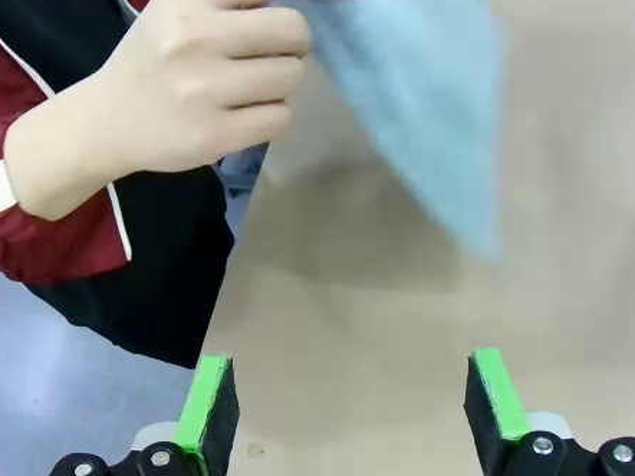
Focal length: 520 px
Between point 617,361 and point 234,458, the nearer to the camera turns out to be point 617,361.
